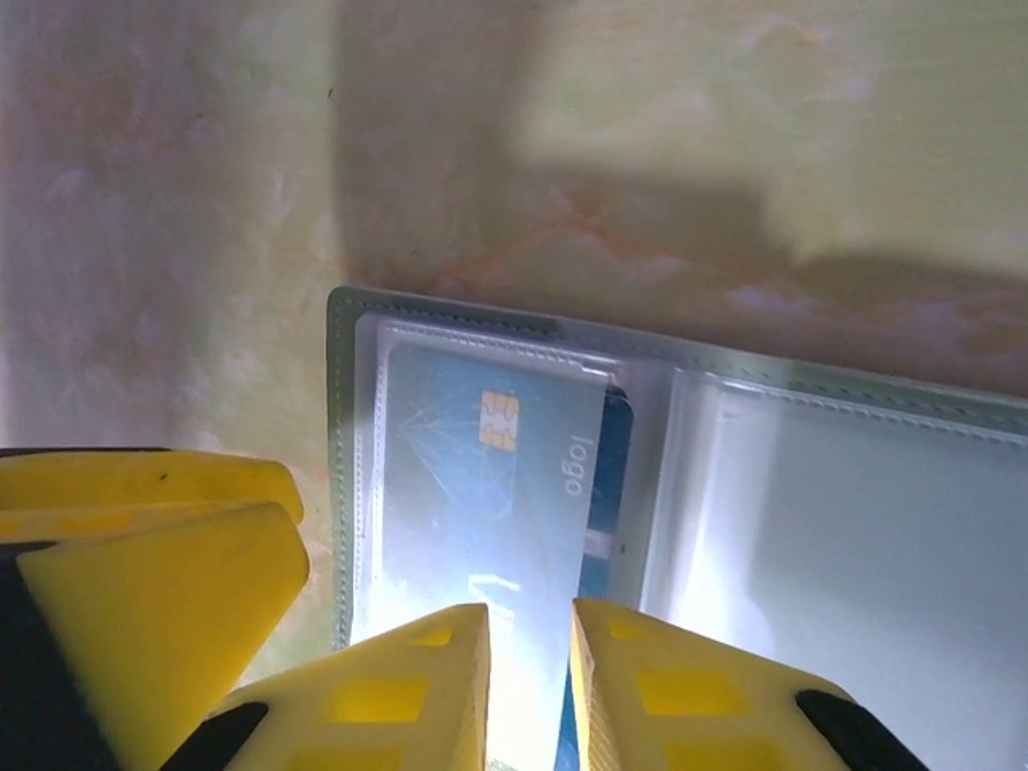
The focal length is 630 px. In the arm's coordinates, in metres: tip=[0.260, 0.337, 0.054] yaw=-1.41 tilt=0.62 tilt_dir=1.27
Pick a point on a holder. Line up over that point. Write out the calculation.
Holder: pixel (836, 514)
Going straight down, the gripper lands at: (611, 559)
Gap right in the picture ≈ 0.037 m
Gap up in the picture ≈ 0.013 m
Picture right, in the arm's axes = (cos(yaw), sin(yaw)) = (cos(-1.41), sin(-1.41)) = (0.160, -0.987)
Picture up, in the arm's axes = (-sin(yaw), cos(yaw)) = (0.987, 0.160)
Move = gap right × picture right + gap up × picture up = 0.037 × (0.160, -0.987) + 0.013 × (0.987, 0.160) = (0.019, -0.034) m
Target = tip + move = (0.260, 0.337) + (0.019, -0.034) = (0.279, 0.303) m
Distance to move = √(0.019² + (-0.034)²) = 0.039 m
Already lined up (within 0.02 m)? 0.039 ≥ 0.02, so no
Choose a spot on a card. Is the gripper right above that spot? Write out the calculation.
Card: pixel (466, 482)
Going straight down, the gripper lands at: (611, 559)
Gap right in the picture ≈ -0.031 m
Gap up in the picture ≈ 0.010 m
Picture right, in the arm's axes = (cos(yaw), sin(yaw)) = (cos(-1.41), sin(-1.41)) = (0.160, -0.987)
Picture up, in the arm's axes = (-sin(yaw), cos(yaw)) = (0.987, 0.160)
Move = gap right × picture right + gap up × picture up = -0.031 × (0.160, -0.987) + 0.010 × (0.987, 0.160) = (0.005, 0.032) m
Target = tip + move = (0.260, 0.337) + (0.005, 0.032) = (0.265, 0.369) m
Distance to move = √(0.005² + 0.032²) = 0.032 m
Lined up (within 0.02 m)? 0.032 ≥ 0.02, so no
